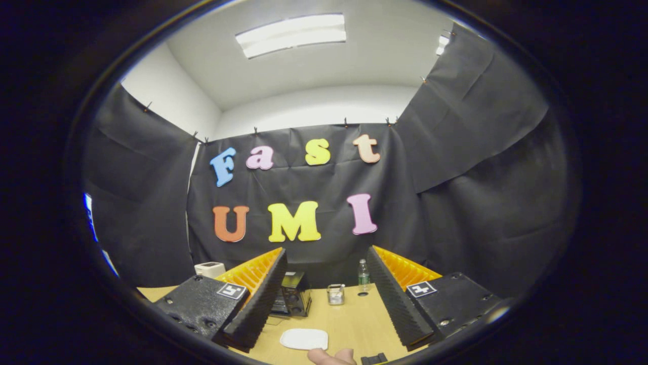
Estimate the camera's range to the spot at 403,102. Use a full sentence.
The range from the camera to the spot at 403,102 is 2.05 meters.
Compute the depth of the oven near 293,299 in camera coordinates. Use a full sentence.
The oven near 293,299 has a depth from the camera of 0.45 meters.
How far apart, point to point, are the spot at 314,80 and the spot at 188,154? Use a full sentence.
The estimated distance from the spot at 188,154 to the spot at 314,80 is 2.23 meters.
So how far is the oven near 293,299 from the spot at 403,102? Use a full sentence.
The distance of the oven near 293,299 from the spot at 403,102 is about 2.89 meters.
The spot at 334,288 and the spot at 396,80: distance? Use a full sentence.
The spot at 396,80 lies at a distance from the spot at 334,288 of about 3.37 meters.
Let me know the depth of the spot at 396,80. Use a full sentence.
Along the camera's viewing axis, the spot at 396,80 is 2.15 meters out.
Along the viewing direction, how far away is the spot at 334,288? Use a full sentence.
From the lens, the spot at 334,288 is about 0.63 meters away.
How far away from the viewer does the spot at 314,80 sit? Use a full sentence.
The photo places the spot at 314,80 at a depth of 2.14 meters.
